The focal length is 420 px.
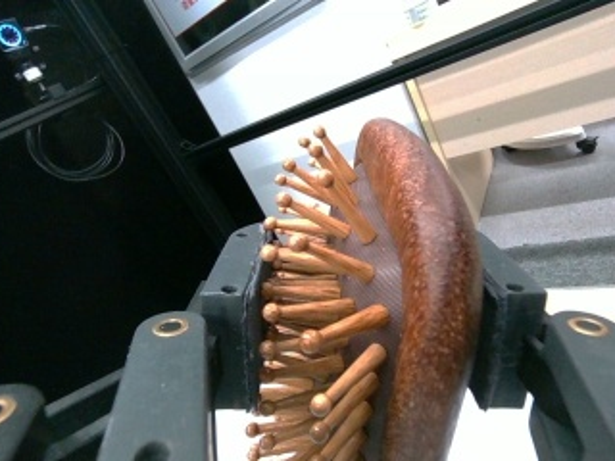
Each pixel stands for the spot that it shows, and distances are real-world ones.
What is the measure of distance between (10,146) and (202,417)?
4.653 ft

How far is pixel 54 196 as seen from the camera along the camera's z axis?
4.118 feet

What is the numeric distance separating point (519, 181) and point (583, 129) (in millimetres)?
297

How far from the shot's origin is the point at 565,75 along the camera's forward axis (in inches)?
41.71

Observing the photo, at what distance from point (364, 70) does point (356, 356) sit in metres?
1.261

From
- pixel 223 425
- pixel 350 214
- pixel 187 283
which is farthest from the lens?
pixel 187 283

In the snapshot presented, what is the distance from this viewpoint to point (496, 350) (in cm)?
8.2

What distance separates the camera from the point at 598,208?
1285mm

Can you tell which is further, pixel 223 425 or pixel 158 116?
pixel 158 116

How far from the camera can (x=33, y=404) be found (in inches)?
2.40

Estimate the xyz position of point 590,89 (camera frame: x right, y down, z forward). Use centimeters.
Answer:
(73.3, -36.5, 105.5)

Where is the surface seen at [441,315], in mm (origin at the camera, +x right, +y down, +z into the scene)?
(22, 14, 68)

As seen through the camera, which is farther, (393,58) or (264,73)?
(264,73)

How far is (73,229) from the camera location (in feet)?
4.214

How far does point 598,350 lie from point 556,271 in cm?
129.0

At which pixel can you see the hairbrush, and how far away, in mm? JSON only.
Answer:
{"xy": [391, 317], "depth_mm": 82}

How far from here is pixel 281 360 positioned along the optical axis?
3.49 inches

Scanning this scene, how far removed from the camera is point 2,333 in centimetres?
114.3
